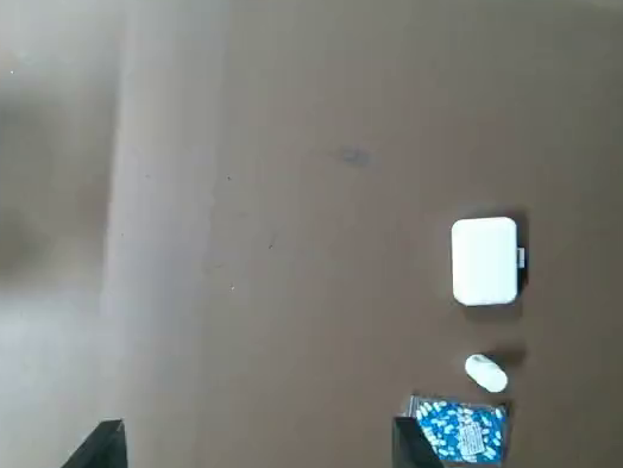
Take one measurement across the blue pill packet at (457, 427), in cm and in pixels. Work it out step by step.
Physical span ≈ 8.1 cm
Opposite edges: (453, 461), (460, 402)
Span in pixels = √((460 - 453)² + (461 - 402)²) = 59 px
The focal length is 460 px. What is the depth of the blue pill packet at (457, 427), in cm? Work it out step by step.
Distance = focal length · physical span / span in pixels = 460 · 8.1 / 59 = 63.2 cm
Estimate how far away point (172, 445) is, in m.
0.63
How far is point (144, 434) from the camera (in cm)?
62.5
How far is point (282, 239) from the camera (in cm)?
59.8
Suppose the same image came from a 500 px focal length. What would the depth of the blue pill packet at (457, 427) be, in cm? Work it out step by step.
Distance = focal length · physical span / span in pixels = 500 · 8.1 / 59 = 68.6 cm
